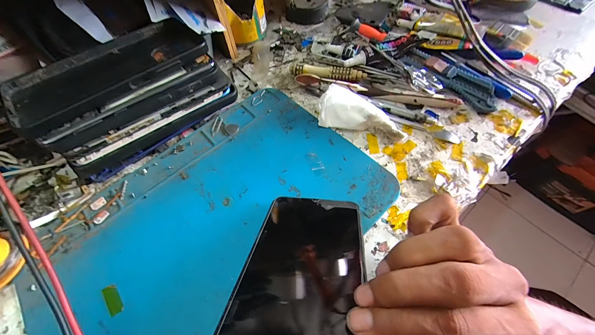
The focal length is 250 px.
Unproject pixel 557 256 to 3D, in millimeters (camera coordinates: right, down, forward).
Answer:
(1042, 357, 1011)

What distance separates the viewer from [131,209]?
0.769 feet

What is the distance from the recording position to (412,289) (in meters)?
0.110

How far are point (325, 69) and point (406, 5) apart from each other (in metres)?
0.187

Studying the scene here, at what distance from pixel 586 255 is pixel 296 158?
1.380 metres

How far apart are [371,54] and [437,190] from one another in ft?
0.573

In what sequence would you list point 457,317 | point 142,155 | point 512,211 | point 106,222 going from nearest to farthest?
point 457,317 → point 106,222 → point 142,155 → point 512,211

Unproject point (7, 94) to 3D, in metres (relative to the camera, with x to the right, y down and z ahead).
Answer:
(-0.250, -0.063, 0.217)

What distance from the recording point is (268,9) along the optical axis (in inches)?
15.66

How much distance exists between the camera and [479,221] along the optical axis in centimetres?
114.2

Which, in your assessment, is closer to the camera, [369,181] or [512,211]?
[369,181]

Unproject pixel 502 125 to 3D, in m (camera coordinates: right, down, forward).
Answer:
(0.217, -0.044, 0.267)

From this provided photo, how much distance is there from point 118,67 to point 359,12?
326mm

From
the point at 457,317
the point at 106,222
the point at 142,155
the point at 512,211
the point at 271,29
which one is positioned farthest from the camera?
the point at 512,211

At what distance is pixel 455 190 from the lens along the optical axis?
0.225 metres

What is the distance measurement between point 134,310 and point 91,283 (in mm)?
45

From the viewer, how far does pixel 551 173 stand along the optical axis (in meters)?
1.002

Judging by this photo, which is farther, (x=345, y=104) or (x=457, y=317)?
(x=345, y=104)

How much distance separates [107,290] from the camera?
19.8 cm

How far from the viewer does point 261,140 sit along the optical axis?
266 mm

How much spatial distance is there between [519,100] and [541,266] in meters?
1.164

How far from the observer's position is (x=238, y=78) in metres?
0.324

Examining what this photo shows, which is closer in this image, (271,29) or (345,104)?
(345,104)
